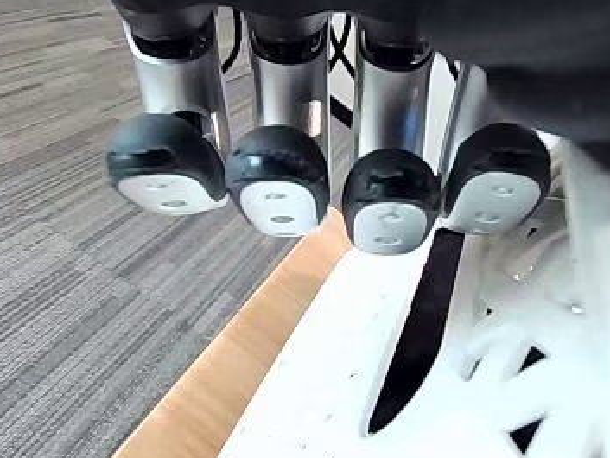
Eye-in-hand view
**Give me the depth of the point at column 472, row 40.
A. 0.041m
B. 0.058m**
B

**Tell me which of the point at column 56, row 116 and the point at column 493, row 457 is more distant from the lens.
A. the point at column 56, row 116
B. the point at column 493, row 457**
A

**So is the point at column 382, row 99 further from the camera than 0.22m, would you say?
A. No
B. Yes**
A

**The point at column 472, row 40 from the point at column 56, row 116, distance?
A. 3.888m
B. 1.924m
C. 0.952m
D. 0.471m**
C

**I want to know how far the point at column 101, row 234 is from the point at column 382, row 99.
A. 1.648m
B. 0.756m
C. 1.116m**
B

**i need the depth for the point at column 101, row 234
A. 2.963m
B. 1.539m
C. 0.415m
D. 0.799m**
D

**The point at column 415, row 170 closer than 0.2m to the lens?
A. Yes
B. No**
A

